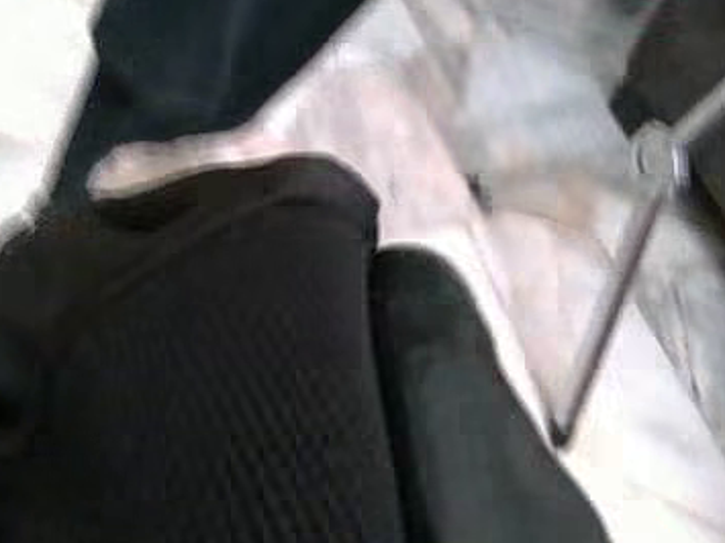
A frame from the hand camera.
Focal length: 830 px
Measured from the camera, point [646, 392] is 113.6 cm away.
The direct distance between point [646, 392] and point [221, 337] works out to 115.1 cm.
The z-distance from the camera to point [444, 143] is 125.8 cm.
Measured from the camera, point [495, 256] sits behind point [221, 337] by 110.4 cm.
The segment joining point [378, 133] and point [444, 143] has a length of 11.0 cm.
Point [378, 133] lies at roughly 121.3 cm from the camera.
